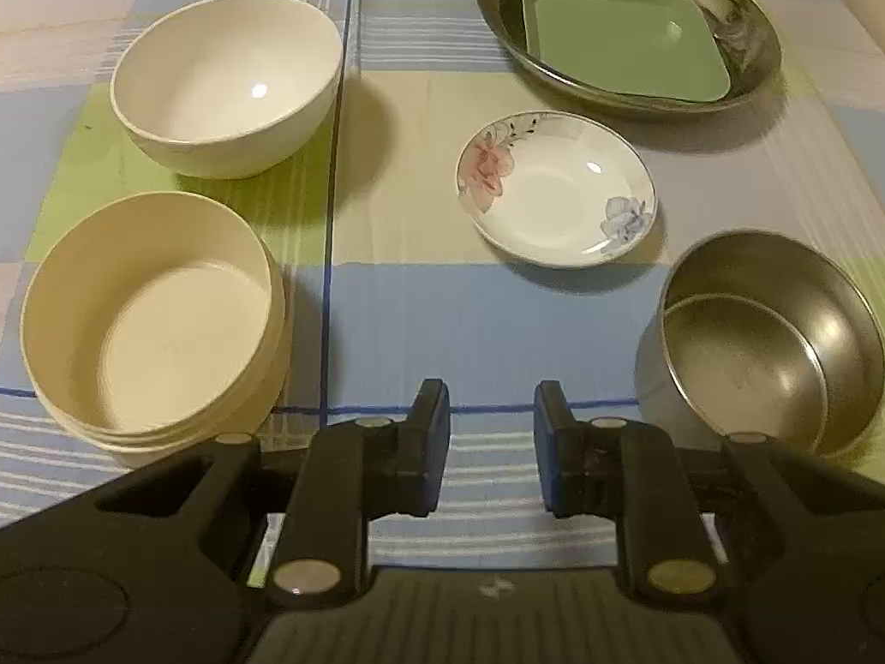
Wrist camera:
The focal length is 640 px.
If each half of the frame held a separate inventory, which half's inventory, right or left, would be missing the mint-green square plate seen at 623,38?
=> left
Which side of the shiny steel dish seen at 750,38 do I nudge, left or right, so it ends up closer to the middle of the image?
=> right
